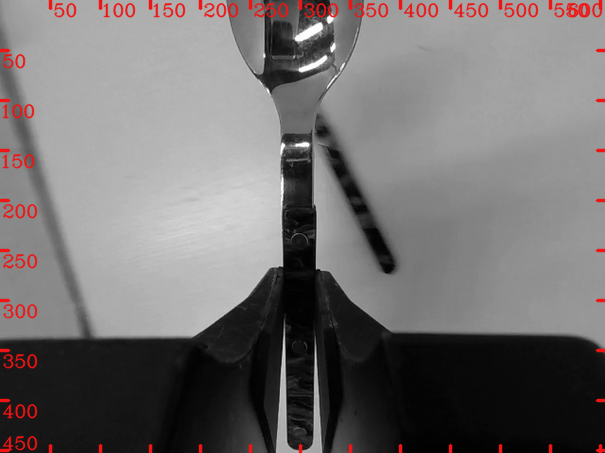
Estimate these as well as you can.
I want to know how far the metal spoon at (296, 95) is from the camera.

12.7 cm

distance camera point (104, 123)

26.5 cm

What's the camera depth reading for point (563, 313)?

25.4 cm

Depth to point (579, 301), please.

25.3 cm

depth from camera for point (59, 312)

27.8 cm

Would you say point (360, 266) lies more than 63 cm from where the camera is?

No

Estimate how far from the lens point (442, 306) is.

26.0 cm

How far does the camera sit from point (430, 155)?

25.3 cm

